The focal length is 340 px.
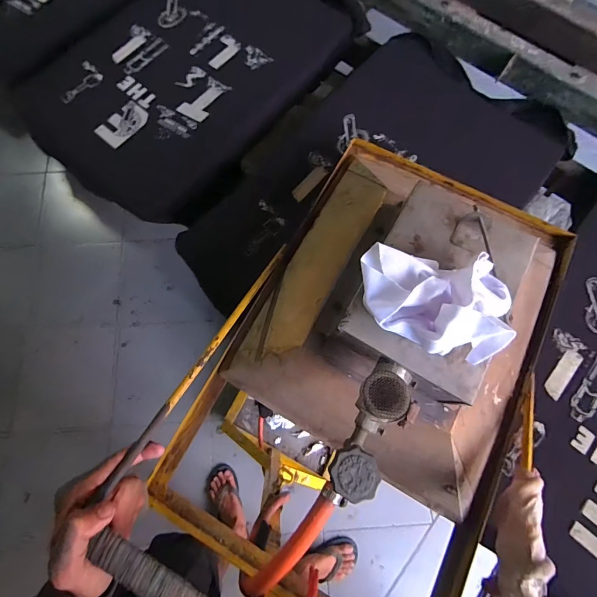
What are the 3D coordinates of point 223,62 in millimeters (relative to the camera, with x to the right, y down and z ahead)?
(-150, -465, 640)

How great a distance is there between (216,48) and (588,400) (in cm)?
87.4

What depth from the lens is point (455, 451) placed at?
0.419m

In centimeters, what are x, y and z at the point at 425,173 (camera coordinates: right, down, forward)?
(20.3, -20.5, 56.2)

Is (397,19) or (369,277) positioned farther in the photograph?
(397,19)

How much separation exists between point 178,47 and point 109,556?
0.801 m

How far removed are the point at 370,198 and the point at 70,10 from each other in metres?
0.743

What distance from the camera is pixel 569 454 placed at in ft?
1.706

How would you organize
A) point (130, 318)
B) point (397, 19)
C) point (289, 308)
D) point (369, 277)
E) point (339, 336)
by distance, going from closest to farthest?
1. point (369, 277)
2. point (339, 336)
3. point (289, 308)
4. point (397, 19)
5. point (130, 318)

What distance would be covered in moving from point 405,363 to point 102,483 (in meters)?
0.309

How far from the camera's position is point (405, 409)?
33.8 centimetres

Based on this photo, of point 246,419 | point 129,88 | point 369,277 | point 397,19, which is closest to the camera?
point 369,277

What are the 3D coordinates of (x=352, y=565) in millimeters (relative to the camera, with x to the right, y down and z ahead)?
(175, 889, 1220)

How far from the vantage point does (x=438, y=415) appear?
414 mm

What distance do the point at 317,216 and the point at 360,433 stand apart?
1.042 feet

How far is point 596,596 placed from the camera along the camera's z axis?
47.9 cm

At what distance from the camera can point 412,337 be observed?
0.339m

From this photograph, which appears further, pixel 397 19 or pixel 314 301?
pixel 397 19

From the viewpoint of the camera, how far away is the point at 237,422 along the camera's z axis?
1.294 metres

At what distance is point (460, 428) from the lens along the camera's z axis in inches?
16.60

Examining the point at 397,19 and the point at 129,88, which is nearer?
the point at 129,88

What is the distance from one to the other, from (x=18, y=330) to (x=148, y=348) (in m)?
0.622

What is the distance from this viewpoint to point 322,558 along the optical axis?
116.3 centimetres
